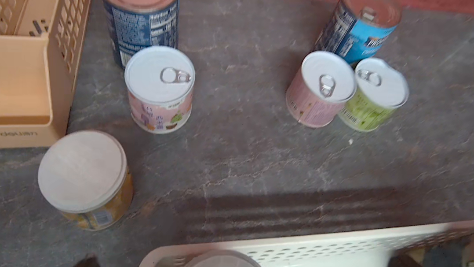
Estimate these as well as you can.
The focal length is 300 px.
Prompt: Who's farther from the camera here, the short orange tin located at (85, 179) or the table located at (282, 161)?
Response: The table.

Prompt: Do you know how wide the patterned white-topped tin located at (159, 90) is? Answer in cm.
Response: 7.0 cm.

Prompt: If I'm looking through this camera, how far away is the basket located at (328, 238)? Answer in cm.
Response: 25.7 cm.

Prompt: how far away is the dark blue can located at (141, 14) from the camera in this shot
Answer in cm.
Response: 30.6 cm.

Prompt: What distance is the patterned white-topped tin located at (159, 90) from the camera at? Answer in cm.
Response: 31.9 cm.

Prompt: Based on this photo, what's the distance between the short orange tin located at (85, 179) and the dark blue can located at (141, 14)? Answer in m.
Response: 0.159 m.

